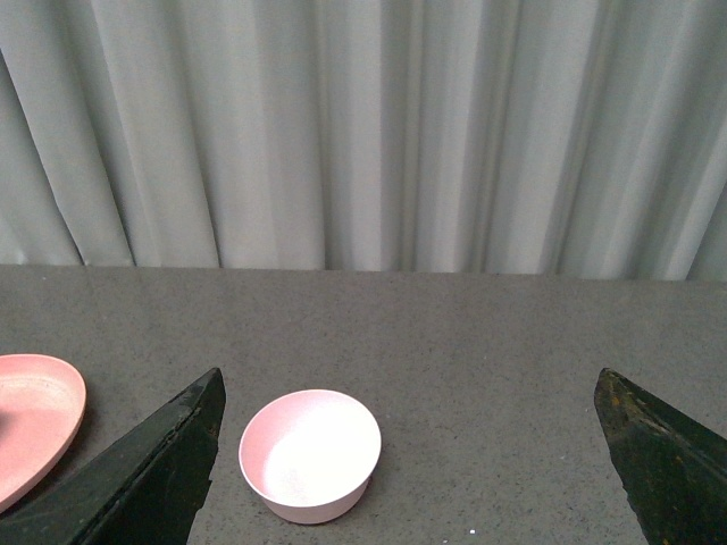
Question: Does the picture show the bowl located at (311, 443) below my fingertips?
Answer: yes

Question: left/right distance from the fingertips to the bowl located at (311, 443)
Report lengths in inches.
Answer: 2.4 inches left

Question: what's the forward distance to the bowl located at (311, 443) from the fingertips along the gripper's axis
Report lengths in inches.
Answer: 8.9 inches

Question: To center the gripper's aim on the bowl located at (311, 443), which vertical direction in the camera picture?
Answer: down

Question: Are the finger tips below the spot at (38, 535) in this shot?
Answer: no

